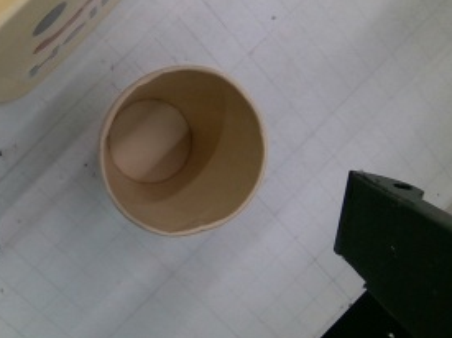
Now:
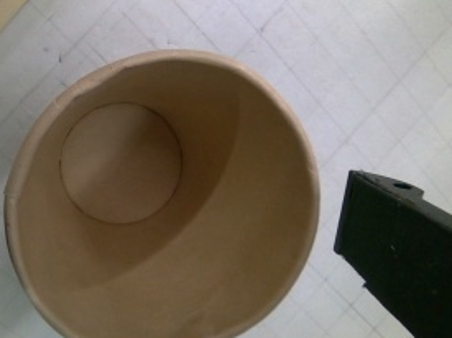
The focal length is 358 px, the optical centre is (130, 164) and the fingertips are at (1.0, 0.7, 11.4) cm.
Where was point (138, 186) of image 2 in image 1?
[160, 157]
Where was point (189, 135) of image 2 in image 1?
[197, 122]
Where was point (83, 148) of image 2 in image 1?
[124, 129]
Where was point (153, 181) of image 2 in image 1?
[171, 155]
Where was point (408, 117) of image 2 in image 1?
[359, 120]
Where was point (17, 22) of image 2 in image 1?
[85, 42]
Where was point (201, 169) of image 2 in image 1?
[203, 146]
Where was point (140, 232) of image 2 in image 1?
[161, 187]
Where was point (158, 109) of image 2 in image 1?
[176, 104]
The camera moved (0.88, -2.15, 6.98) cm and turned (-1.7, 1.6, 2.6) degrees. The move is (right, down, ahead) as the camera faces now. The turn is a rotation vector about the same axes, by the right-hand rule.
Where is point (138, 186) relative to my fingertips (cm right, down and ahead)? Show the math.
In image 1: (160, 157)
Lens distortion: small
With the camera's turn undone = (160, 157) rotated by (1.7, -1.6, -2.6) degrees = (149, 145)
Disparity in y = 145 − 186 = -41 px
Pixels from centre = 145 − 164 = -19 px
Depth = (focal length × move down − pixels from centre × move ahead) ÷ disparity = (358 × (-2.15) − (-19) × 6.98) ÷ (-41) = (-769.7 − (-132.62)) ÷ (-41) = -637.08 ÷ (-41) = 15.5 cm
Right of the camera = (x − centre x) × depth ÷ focal length = (138 − 130) × 15.5 ÷ 358 = 0.3 cm
Down from the camera = (y − centre y) × depth ÷ focal length = (186 − 164) × 15.5 ÷ 358 = 1.0 cm
From the fingertips = (right, down, depth) − fingertips = (0.3, 1.0, 15.5) − (1.0, 0.7, 11.4) = (-0.7, 0.3, 4.1) cm
Would closing now pinch that exact spot? no
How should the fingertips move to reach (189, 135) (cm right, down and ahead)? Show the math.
In image 1: (197, 122)
Lens distortion: small
With the camera's turn undone = (197, 122) rotated by (1.7, -1.6, -2.6) degrees = (185, 109)
Disparity in y = 109 − 135 = -26 px
Pixels from centre = 109 − 164 = -55 px
Depth = (focal length × move down − pixels from centre × move ahead) ÷ disparity = (358 × (-2.15) − (-55) × 6.98) ÷ (-26) = (-769.7 − (-383.9)) ÷ (-26) = -385.8 ÷ (-26) = 14.8 cm
Right of the camera = (x − centre x) × depth ÷ focal length = (189 − 130) × 14.8 ÷ 358 = 2.4 cm
Down from the camera = (y − centre y) × depth ÷ focal length = (135 − 164) × 14.8 ÷ 358 = -1.2 cm
From the fingertips = (right, down, depth) − fingertips = (2.4, -1.2, 14.8) − (1.0, 0.7, 11.4) = (1.4, -1.9, 3.4) cm
Would closing now pinch that exact spot? no
